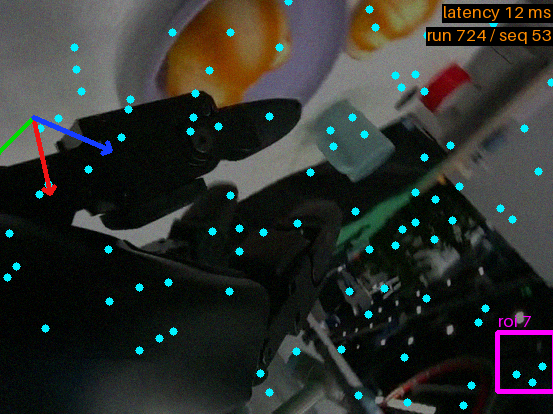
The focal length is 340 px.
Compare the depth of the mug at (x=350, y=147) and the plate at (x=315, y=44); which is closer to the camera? plate
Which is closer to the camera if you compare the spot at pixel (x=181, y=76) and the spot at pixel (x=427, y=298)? spot at pixel (x=181, y=76)
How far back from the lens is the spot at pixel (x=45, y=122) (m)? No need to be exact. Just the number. 0.22
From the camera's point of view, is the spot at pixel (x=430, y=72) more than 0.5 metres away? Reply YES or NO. YES.
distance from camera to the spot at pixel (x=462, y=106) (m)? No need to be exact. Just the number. 1.88
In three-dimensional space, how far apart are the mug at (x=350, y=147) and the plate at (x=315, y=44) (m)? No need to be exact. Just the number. 0.17
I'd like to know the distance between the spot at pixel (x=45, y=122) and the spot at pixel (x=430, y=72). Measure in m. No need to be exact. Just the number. 0.62
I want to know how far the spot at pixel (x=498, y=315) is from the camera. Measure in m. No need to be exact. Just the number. 3.73
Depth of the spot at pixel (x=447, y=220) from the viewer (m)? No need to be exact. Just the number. 3.65
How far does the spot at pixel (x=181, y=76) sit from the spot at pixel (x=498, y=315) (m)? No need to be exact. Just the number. 4.50
